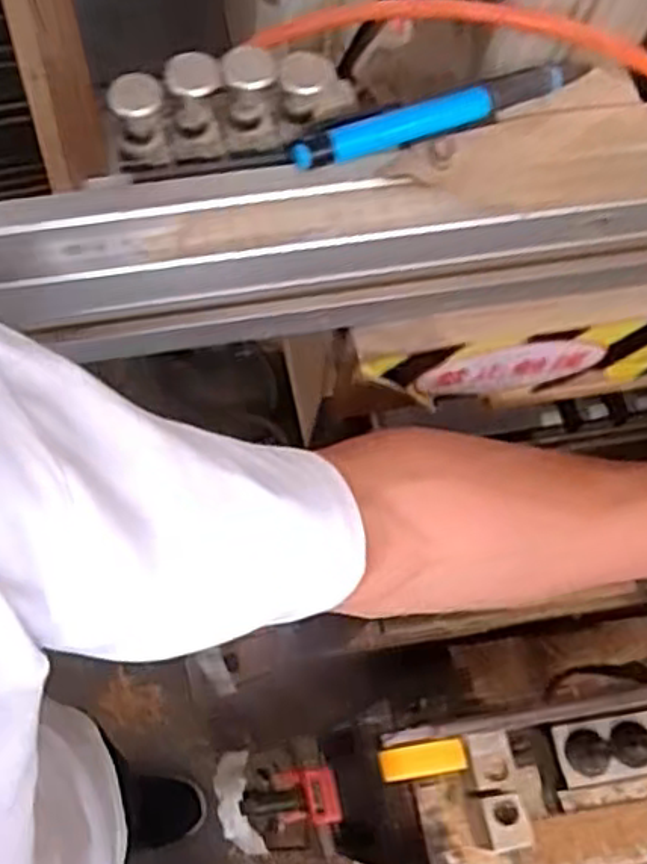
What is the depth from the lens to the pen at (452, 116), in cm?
33.2
